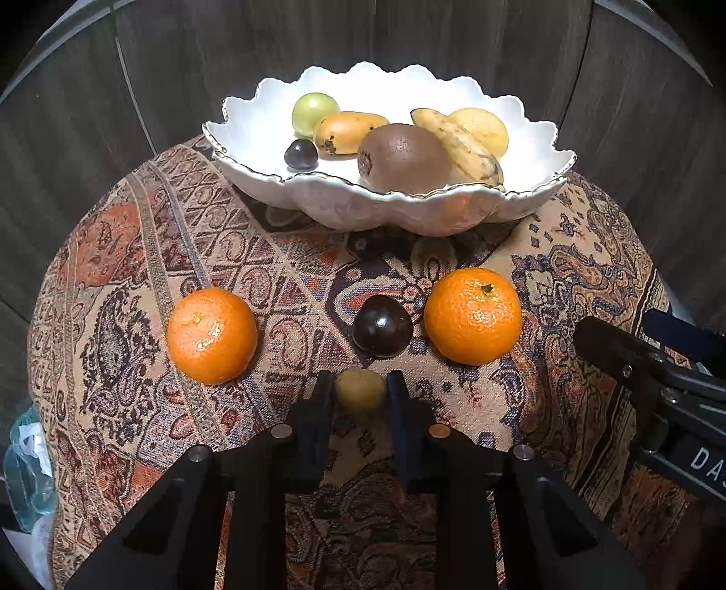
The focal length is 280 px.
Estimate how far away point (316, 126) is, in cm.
19.5
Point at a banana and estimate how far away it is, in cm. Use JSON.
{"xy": [461, 143], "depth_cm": 16.2}
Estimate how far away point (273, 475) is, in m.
0.061
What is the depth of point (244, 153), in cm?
16.8
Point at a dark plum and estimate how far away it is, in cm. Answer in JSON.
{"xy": [382, 326], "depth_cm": 12.2}
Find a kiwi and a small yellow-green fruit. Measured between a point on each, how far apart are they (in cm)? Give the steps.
Kiwi: pixel (402, 157), depth ≈ 14.8 cm
Small yellow-green fruit: pixel (360, 391), depth ≈ 10.8 cm
Difference in the image plane ≈ 12.5 cm
Depth difference = 14.8 - 10.8 = 4.0 cm
Total distance = sqrt(difference in the image plane^2 + depth difference^2) = sqrt(12.5^2 + 4.0^2) = 13.1 cm
